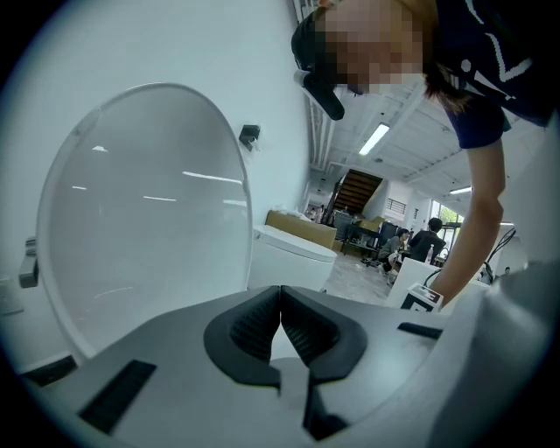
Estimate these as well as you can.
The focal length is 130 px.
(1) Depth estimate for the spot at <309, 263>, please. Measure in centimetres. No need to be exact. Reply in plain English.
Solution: Looking through the camera, the spot at <309, 263> is about 88 cm away.
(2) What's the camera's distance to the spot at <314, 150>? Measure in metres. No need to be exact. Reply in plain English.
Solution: The camera is separated from the spot at <314, 150> by 3.42 m.
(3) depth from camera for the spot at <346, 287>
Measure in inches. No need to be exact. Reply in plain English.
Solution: In this image, the depth of the spot at <346, 287> is roughly 61 in.
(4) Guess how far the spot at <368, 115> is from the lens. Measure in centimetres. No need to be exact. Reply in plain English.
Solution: The z-distance from the camera to the spot at <368, 115> is 193 cm.
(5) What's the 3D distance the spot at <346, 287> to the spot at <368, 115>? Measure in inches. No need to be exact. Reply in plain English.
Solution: The direct distance between the spot at <346, 287> and the spot at <368, 115> works out to 123 in.
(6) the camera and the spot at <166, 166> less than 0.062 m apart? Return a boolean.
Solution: False
